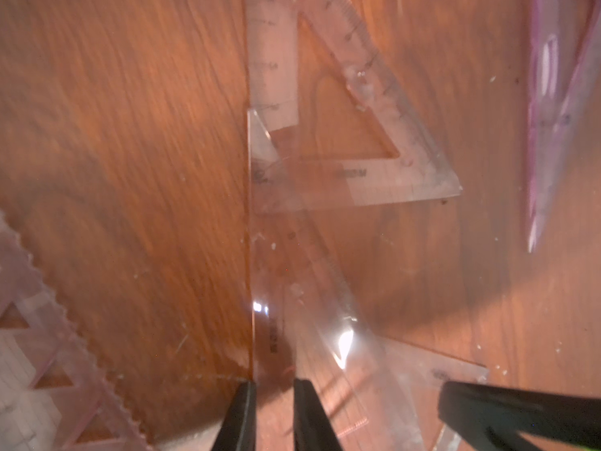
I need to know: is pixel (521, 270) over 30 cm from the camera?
No
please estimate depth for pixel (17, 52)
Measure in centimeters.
The estimated depth of pixel (17, 52) from the camera is 5.8 cm.
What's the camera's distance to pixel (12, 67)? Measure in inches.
Looking through the camera, pixel (12, 67) is about 2.3 in away.
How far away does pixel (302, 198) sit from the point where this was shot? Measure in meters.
From the viewpoint of this photo, pixel (302, 198) is 0.090 m away.
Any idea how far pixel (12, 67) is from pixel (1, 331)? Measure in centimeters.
Pixel (12, 67) and pixel (1, 331) are 6.2 cm apart.
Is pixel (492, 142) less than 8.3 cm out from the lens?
No
